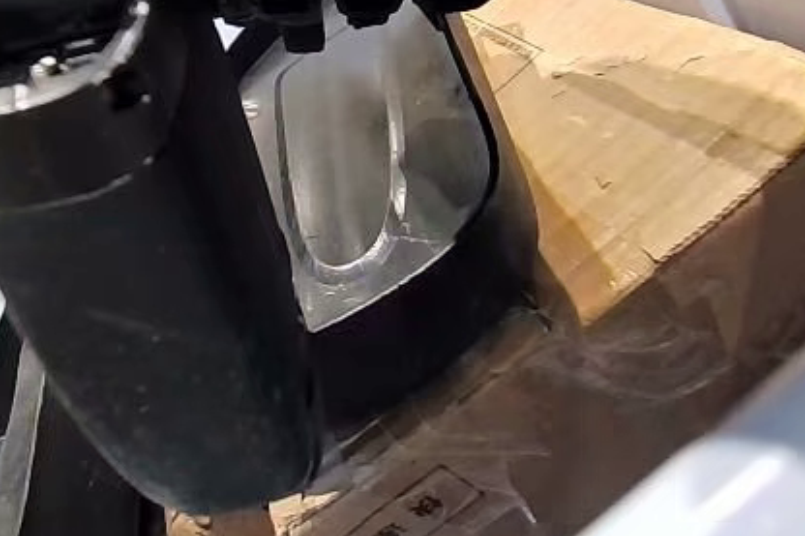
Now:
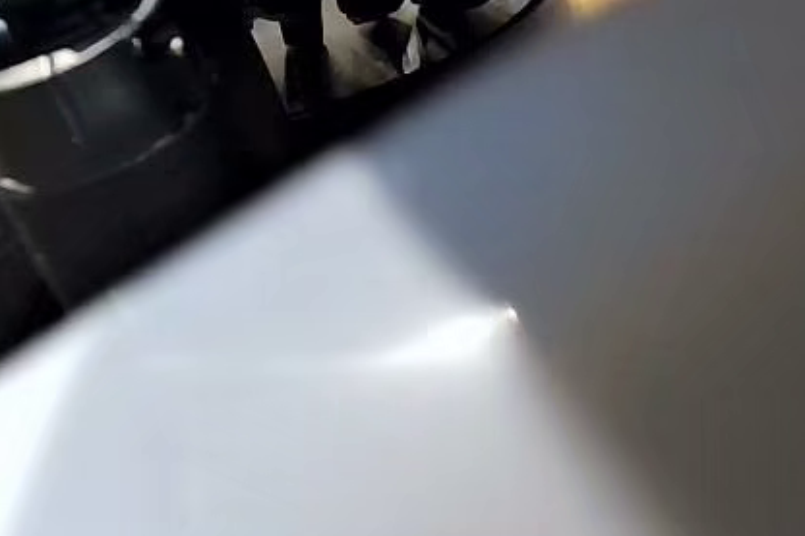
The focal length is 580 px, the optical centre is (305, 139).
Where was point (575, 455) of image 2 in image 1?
out of view
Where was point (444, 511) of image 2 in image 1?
out of view
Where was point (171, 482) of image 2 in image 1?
out of view
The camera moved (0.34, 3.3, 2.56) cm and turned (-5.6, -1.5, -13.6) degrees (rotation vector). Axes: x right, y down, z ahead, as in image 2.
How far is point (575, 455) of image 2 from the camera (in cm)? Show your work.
Same point in image 1: out of view, so can't triangulate
Estimated depth ~ 5.0 cm
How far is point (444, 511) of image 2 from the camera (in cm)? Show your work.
Same point in image 1: out of view, so can't triangulate
Estimated depth ~ 5.1 cm
